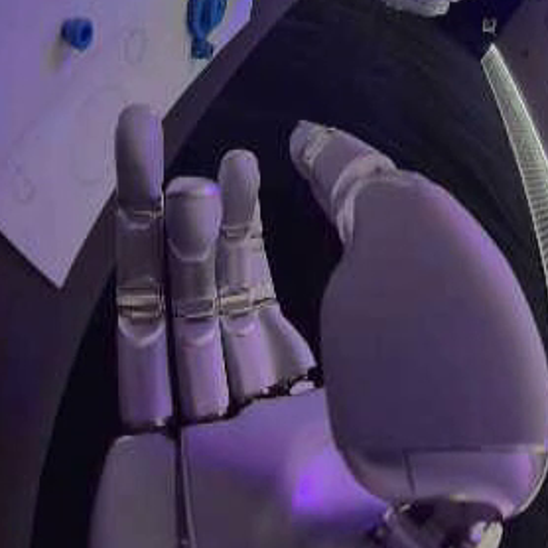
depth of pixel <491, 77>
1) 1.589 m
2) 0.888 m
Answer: 1
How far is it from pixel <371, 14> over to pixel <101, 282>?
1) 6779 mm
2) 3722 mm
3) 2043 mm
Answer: 3
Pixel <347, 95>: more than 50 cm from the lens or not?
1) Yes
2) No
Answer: 1
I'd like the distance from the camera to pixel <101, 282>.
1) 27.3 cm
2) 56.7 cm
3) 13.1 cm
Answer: 1
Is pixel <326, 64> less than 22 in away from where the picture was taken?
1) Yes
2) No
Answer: 2
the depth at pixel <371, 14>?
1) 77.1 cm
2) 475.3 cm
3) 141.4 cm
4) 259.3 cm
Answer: 3
